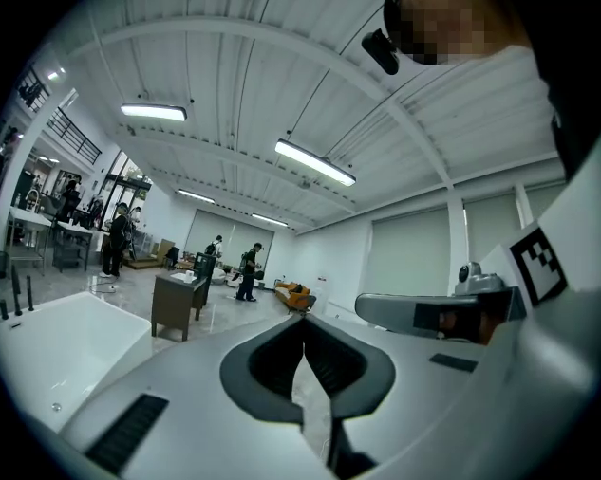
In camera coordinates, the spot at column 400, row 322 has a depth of 0.3 feet.
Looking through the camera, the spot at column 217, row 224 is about 15.8 feet away.
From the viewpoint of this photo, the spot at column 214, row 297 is 10.4 feet away.
